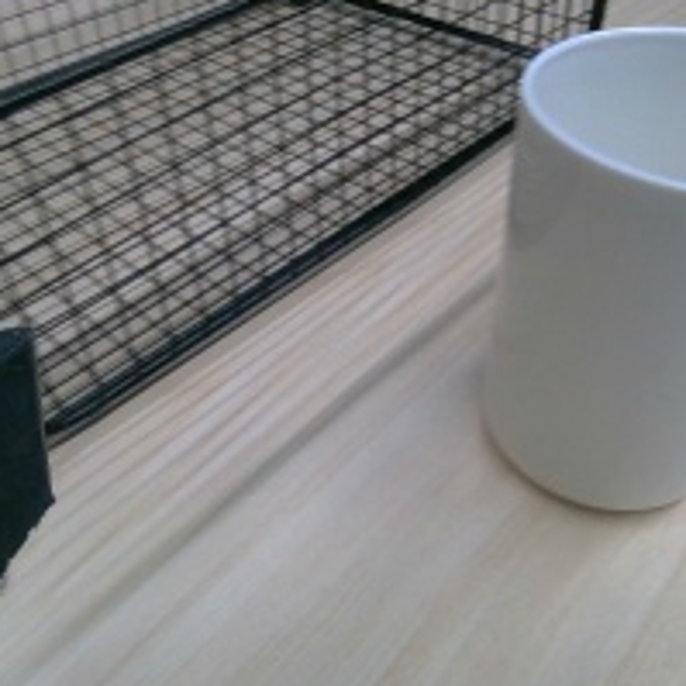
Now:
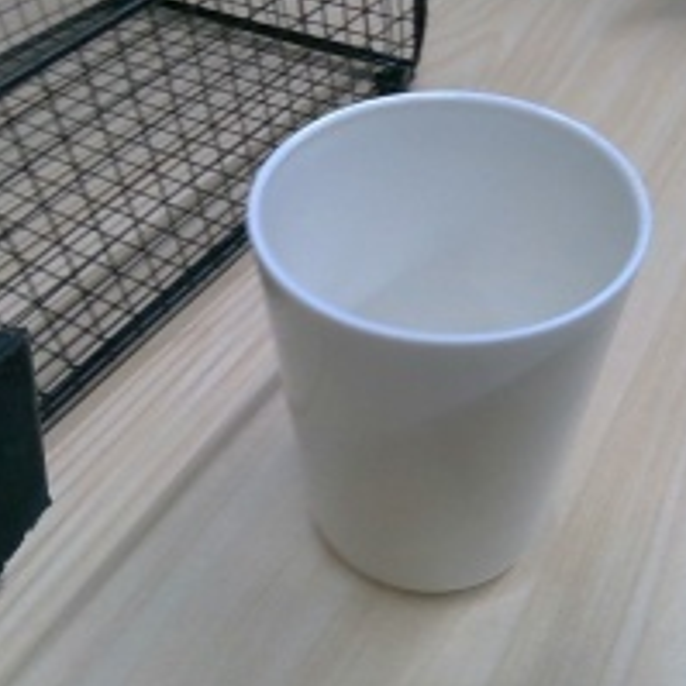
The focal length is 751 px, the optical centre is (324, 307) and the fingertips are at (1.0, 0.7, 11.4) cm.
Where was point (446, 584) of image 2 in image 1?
[616, 503]
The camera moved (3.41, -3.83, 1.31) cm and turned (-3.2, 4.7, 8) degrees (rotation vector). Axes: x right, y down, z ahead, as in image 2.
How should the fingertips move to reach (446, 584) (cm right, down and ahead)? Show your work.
Same point in image 1: (616, 503)
Lens distortion: small
Without the rotation = (616, 503) rotated by (3.2, -4.7, -8) degrees = (565, 418)
Disparity in y = 418 − 584 = -166 px
Pixels from centre = 418 − 307 = 111 px
Depth = (focal length × move down − pixels from centre × move ahead) / disparity = (751 × (-3.83) − 111 × 1.31) / (-166) = (-2876.33 − 145.41) / (-166) = -3021.74 / (-166) = 18.2 cm
Right of the camera = (x − centre x) × depth / focal length = (446 − 324) × 18.2 / 751 = 3.0 cm
Down from the camera = (y − centre y) × depth / focal length = (584 − 307) × 18.2 / 751 = 6.7 cm
Offset = (right, down, depth) − fingertips = (3.0, 6.7, 18.2) − (1.0, 0.7, 11.4) = (2.0, 6.0, 6.8) cm
Between the fingers? no
